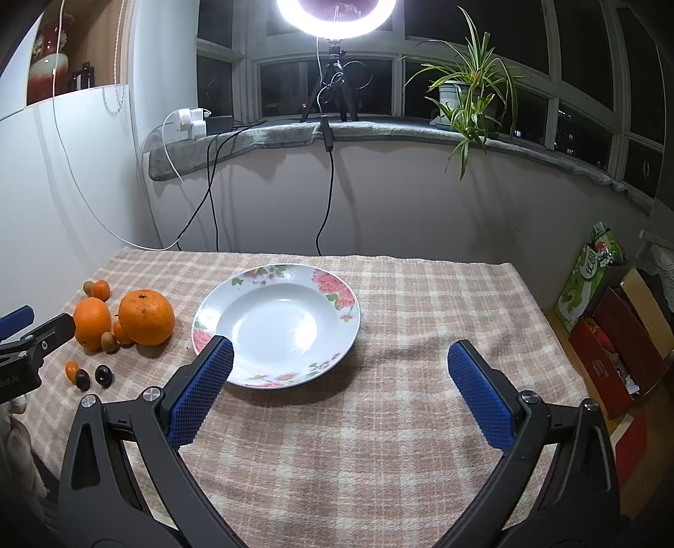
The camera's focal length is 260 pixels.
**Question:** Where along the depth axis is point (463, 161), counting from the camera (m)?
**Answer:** 0.320 m

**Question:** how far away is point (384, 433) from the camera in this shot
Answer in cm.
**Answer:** 17.6 cm

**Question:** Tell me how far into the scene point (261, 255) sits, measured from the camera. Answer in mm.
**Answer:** 412 mm

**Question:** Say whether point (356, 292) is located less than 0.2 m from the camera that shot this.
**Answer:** No

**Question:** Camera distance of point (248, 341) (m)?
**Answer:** 0.255 m

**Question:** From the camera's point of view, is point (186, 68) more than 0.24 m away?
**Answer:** Yes

